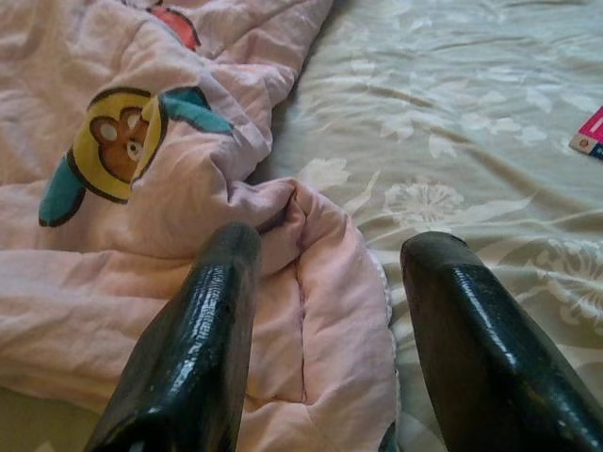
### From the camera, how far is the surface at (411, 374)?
7.9 inches

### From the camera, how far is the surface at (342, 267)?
8.7 inches

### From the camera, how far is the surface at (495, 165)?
11.7 inches

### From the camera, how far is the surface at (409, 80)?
14.9 inches

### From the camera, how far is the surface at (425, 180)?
11.3 inches

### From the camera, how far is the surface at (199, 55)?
13.0 inches

